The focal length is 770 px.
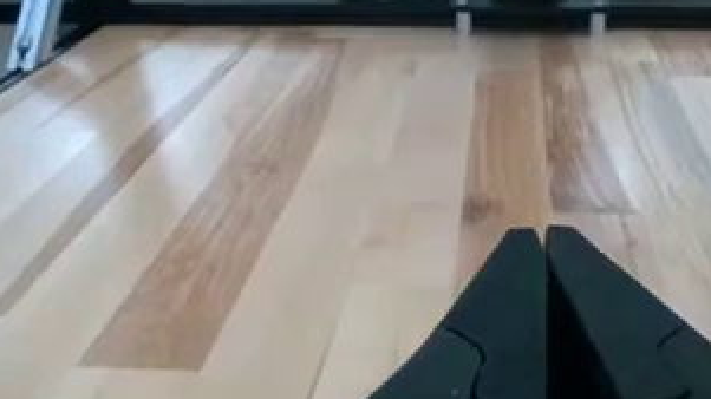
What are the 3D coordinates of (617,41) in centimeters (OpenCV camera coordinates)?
(20.0, -12.0, 55.4)

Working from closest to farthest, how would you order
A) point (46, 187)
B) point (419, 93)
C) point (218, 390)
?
point (218, 390) < point (46, 187) < point (419, 93)

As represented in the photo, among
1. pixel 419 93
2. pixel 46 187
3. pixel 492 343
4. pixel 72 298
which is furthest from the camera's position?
pixel 419 93

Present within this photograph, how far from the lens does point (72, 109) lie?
1.659 feet

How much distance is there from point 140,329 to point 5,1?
48.1 centimetres

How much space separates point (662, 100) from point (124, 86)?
14.07 inches

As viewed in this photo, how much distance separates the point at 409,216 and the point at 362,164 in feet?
0.197

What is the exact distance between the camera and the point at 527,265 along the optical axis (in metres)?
0.089

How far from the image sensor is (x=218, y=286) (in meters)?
0.331

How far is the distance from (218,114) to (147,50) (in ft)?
0.482

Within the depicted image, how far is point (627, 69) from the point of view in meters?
0.507

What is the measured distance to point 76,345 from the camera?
1.005 ft

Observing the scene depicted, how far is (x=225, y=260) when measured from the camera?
347mm

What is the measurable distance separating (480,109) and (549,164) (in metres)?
0.080

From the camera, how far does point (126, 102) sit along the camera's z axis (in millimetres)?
512

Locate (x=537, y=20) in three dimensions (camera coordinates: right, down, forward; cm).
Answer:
(14.4, -14.2, 58.4)

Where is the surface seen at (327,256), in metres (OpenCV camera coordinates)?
(-0.011, 0.024, 0.344)

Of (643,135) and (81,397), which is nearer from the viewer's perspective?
(81,397)

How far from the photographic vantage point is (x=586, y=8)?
1.867 feet

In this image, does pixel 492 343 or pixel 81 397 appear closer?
pixel 492 343

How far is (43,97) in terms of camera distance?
52.9cm

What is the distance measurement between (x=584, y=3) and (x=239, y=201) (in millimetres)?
333
